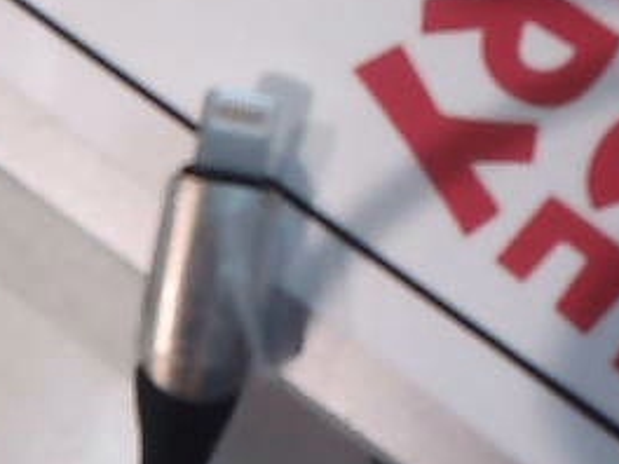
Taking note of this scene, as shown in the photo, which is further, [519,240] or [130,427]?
[130,427]

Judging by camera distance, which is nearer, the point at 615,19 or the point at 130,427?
the point at 615,19

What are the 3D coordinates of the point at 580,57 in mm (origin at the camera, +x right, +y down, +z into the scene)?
(23, -15, 94)

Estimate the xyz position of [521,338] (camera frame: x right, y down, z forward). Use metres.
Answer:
(0.018, 0.009, 0.093)

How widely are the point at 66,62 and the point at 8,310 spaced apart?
36mm

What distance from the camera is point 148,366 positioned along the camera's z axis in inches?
3.57

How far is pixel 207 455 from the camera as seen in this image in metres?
0.093

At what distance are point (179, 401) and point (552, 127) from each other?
1.58 inches

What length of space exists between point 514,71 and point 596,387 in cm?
2.8

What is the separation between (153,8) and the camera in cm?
10.0

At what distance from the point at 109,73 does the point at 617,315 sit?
0.051 meters

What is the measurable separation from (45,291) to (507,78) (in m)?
0.059

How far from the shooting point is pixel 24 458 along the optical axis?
0.122 meters

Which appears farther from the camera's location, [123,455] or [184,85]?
[123,455]

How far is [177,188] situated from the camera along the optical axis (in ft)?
0.300

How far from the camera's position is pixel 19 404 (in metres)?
0.122

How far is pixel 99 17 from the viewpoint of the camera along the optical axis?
10.1cm

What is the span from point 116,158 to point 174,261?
0.59 inches

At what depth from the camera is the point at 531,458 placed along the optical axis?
0.093 m

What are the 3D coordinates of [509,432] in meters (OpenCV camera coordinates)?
(0.017, 0.017, 0.093)

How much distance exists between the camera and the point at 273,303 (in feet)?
0.318
